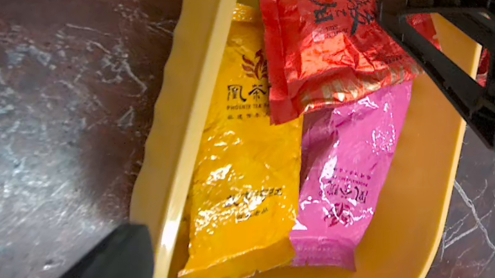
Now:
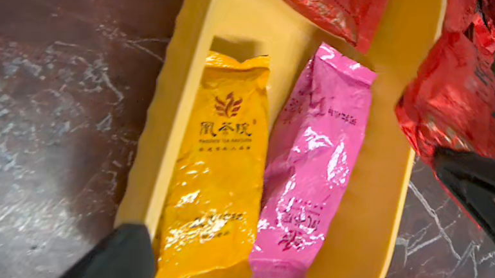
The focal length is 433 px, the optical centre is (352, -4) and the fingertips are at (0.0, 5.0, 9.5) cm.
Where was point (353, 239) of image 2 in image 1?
[402, 213]
